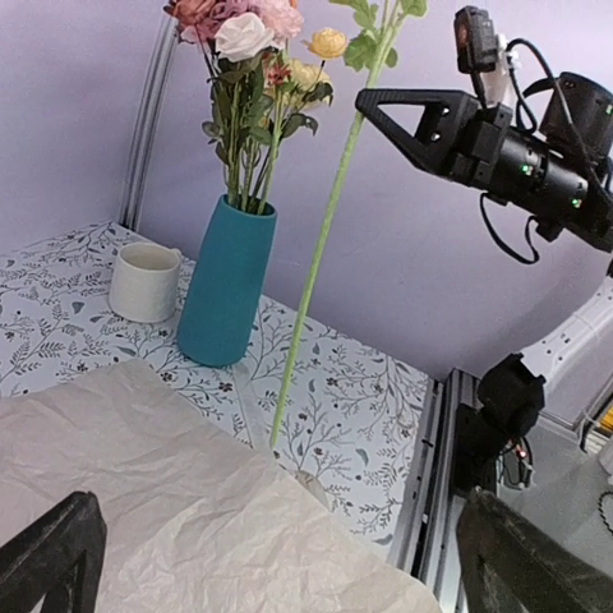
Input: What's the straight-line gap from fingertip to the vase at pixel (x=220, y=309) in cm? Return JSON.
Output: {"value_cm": 43.4}
